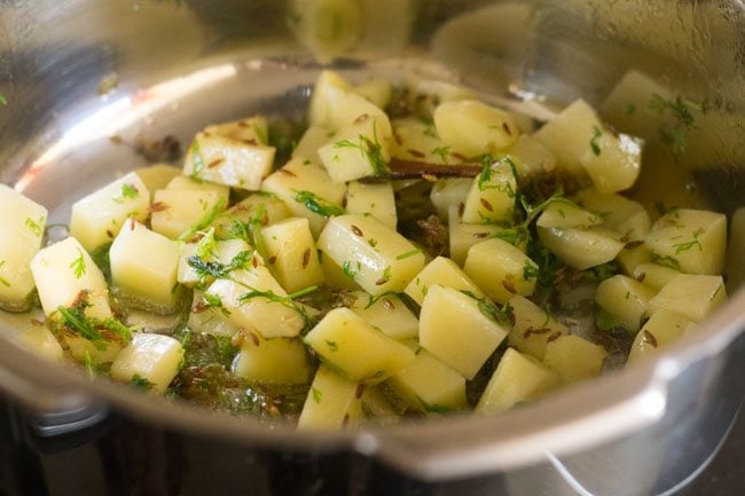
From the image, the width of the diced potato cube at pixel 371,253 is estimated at 17 millimeters.
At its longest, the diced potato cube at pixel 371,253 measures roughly 27 millimeters.
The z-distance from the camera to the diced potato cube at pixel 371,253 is 393 millimeters.
